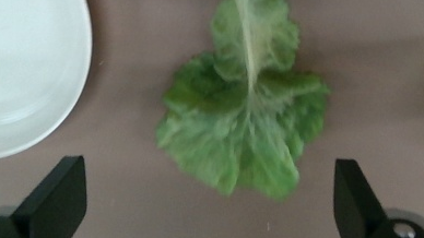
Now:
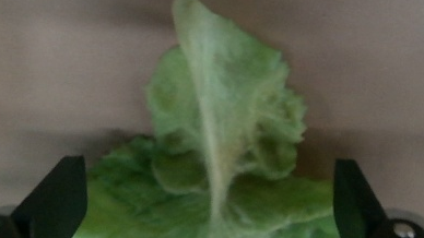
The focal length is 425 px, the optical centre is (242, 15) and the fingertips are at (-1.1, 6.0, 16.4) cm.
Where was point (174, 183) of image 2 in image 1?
[227, 74]
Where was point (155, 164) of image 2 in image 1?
[216, 65]
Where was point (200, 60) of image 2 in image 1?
[242, 0]
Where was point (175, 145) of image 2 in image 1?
[226, 54]
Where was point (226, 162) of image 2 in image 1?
[256, 58]
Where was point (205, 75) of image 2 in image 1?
[245, 8]
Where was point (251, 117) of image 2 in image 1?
[269, 33]
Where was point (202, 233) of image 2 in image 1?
[244, 102]
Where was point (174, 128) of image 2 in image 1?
[226, 43]
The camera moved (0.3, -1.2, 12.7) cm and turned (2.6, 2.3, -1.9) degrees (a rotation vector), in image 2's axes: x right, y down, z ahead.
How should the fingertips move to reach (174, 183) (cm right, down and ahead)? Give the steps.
Match in image 1: (227, 74)
Lens distortion: small
Without the rotation = (227, 74) rotated by (-2.6, -2.3, 1.9) degrees = (207, 93)
Parallax in y = 93 − 183 = -90 px
Pixels from centre = 93 − 15 = 78 px
Depth = (focal length × move down − pixels from centre × move ahead) / parallax = (425 × (-1.2) − 78 × 12.7) / (-90) = (-510 − 990.6) / (-90) = -1500.6 / (-90) = 16.7 cm
Right of the camera = (x − centre x) × depth / focal length = (174 − 242) × 16.7 / 425 = -2.7 cm
Down from the camera = (y − centre y) × depth / focal length = (183 − 15) × 16.7 / 425 = 6.6 cm
Offset = (right, down, depth) − fingertips = (-2.7, 6.6, 16.7) − (-1.1, 6.0, 16.4) = (-1.6, 0.6, 0.3) cm
Between the fingers? yes
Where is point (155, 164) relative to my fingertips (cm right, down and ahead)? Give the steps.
Match in image 1: (216, 65)
Lens distortion: small
Without the rotation = (216, 65) rotated by (-2.6, -2.3, 1.9) degrees = (197, 84)
Parallax in y = 84 − 164 = -80 px
Pixels from centre = 84 − 15 = 69 px
Depth = (focal length × move down − pixels from centre × move ahead) / parallax = (425 × (-1.2) − 69 × 12.7) / (-80) = (-510 − 876.3) / (-80) = -1386.3 / (-80) = 17.3 cm
Right of the camera = (x − centre x) × depth / focal length = (155 − 242) × 17.3 / 425 = -3.5 cm
Down from the camera = (y − centre y) × depth / focal length = (164 − 15) × 17.3 / 425 = 6.1 cm
Offset = (right, down, depth) − fingertips = (-3.5, 6.1, 17.3) − (-1.1, 6.0, 16.4) = (-2.4, 0.1, 0.9) cm
Between the fingers? maybe
